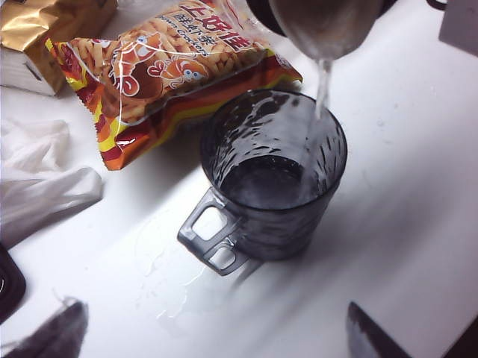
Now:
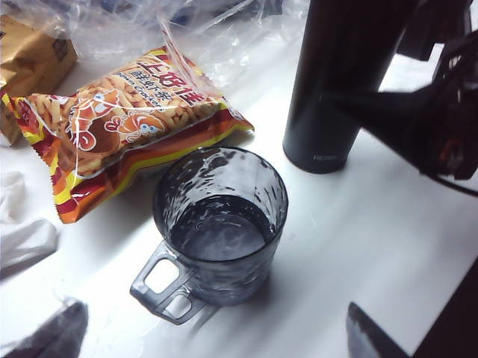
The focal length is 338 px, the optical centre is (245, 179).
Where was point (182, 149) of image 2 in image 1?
[226, 99]
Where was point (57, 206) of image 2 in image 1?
[102, 153]
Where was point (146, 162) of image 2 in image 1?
[189, 111]
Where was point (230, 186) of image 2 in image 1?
[278, 137]
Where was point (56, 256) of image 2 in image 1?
[102, 203]
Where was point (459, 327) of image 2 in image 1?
out of view
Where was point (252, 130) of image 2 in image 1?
[300, 81]
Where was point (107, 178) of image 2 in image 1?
[151, 126]
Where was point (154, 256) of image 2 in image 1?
[201, 203]
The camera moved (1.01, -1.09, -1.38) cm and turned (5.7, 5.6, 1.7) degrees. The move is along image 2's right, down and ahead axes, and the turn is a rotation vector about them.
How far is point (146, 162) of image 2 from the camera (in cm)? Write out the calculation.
In image 1: (189, 111)
Lens distortion: small
Corrected for the turn = (189, 111) rotated by (-5.7, -5.6, -1.7) degrees = (154, 147)
Parallax in y = 147 - 162 = -15 px
Pixels from centre = 147 - 179 = -32 px
Depth = (focal length * move down - pixels from centre * move ahead) / parallax = (338 * (-1.09) - (-32) * (-1.38)) / (-15) = (-368.42 - 44.16) / (-15) = -412.58 / (-15) = 27.5 cm
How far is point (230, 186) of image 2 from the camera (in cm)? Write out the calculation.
In image 1: (278, 137)
Lens distortion: small
Corrected for the turn = (278, 137) rotated by (-5.7, -5.6, -1.7) degrees = (244, 171)
Parallax in y = 171 - 186 = -15 px
Pixels from centre = 171 - 179 = -8 px
Depth = (focal length * move down - pixels from centre * move ahead) / parallax = (338 * (-1.09) - (-8) * (-1.38)) / (-15) = (-368.42 - 11.04) / (-15) = -379.46 / (-15) = 25.3 cm
